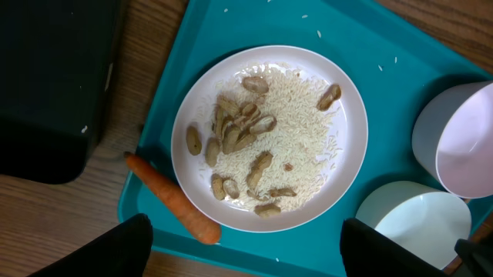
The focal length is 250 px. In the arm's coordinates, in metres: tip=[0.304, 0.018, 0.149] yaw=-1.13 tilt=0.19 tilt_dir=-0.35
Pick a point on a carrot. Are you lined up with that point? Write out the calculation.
Carrot: at (202, 227)
Spot straight below the gripper: (224, 128)
Gap right in the image ≈ -0.023 m
Gap up in the image ≈ -0.096 m
Image right, in the arm's axes = (cos(yaw), sin(yaw)) = (cos(-1.13), sin(-1.13)) = (0.427, -0.904)
Image up, in the arm's axes = (-sin(yaw), cos(yaw)) = (0.904, 0.427)
Move = gap right × image right + gap up × image up = -0.023 × (0.427, -0.904) + (-0.096) × (0.904, 0.427) = (-0.097, -0.020) m
Goal = tip + move = (0.304, 0.018) + (-0.097, -0.020) = (0.207, -0.002) m
Distance to move = √((-0.097)² + (-0.020)²) = 0.099 m
Lined up (within 0.02 m)? 0.099 ≥ 0.02, so no
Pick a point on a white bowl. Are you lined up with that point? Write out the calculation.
White bowl: at (236, 218)
Spot straight below the gripper: (224, 128)
Gap right in the image ≈ 0.011 m
Gap up in the image ≈ -0.099 m
Image right, in the arm's axes = (cos(yaw), sin(yaw)) = (cos(-1.13), sin(-1.13)) = (0.427, -0.904)
Image up, in the arm's axes = (-sin(yaw), cos(yaw)) = (0.904, 0.427)
Move = gap right × image right + gap up × image up = 0.011 × (0.427, -0.904) + (-0.099) × (0.904, 0.427) = (-0.085, -0.052) m
Goal = tip + move = (0.304, 0.018) + (-0.085, -0.052) = (0.219, -0.034) m
Distance to move = √((-0.085)² + (-0.052)²) = 0.100 m
Lined up (within 0.02 m)? 0.100 ≥ 0.02, so no
